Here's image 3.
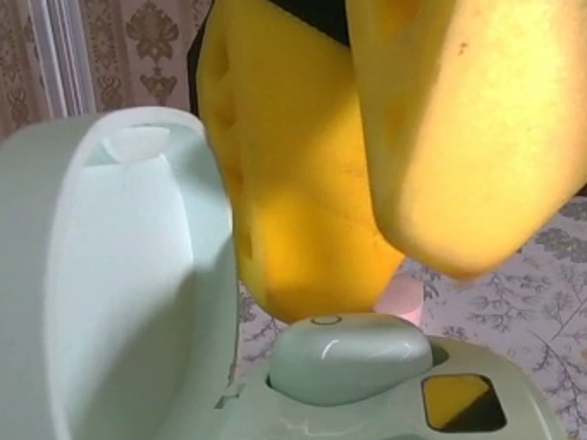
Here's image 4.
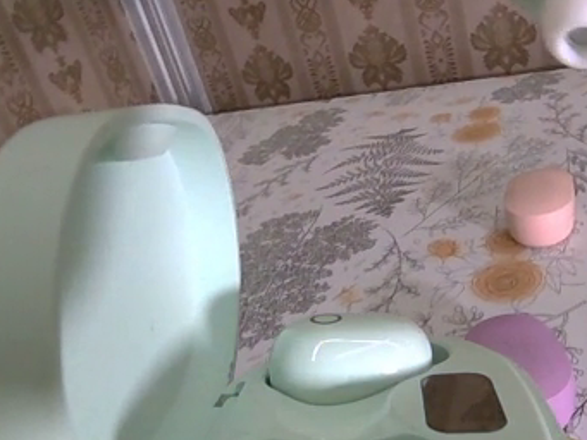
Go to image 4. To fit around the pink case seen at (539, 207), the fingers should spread 1.6 inches.
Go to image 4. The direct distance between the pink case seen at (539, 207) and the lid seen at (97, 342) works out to 13.3 inches.
